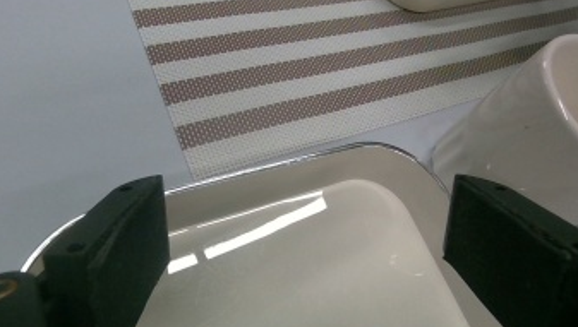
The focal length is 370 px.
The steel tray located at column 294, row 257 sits 143 millimeters from the camera.
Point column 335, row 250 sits 148 millimeters from the camera.
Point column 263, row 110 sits 171 millimeters from the camera.
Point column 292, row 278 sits 139 millimeters from the camera.
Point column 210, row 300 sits 127 millimeters from the camera.
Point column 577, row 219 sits 138 millimeters from the camera.
